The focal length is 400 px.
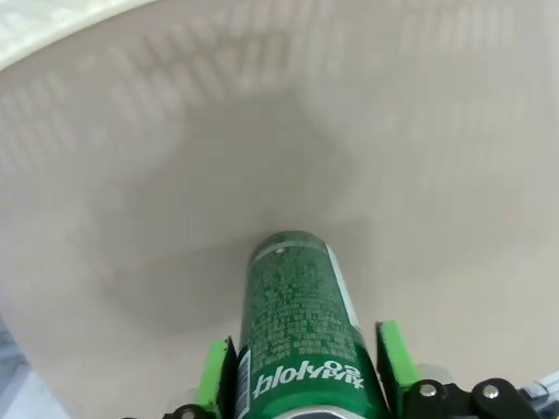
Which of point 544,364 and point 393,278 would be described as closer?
point 393,278

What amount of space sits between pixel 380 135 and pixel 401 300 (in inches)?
4.28

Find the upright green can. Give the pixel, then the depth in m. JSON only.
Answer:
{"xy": [298, 328], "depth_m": 0.140}

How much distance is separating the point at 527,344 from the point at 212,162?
11.14 inches

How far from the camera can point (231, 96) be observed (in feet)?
0.666

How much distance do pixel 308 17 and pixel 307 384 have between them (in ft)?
0.570

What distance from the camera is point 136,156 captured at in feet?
0.686

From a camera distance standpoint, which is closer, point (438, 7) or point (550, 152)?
point (438, 7)

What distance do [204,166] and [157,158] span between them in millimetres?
26

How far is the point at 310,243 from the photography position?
217 millimetres

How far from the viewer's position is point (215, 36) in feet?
0.632

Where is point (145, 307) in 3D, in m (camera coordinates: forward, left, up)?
(0.237, 0.085, -0.061)

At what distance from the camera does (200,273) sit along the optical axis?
232 millimetres

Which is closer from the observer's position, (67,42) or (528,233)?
(67,42)

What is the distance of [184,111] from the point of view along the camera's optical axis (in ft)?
0.669

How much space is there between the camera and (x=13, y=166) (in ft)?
0.670

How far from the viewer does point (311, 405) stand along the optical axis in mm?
100

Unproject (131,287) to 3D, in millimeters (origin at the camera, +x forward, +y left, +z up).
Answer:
(232, 92, -47)
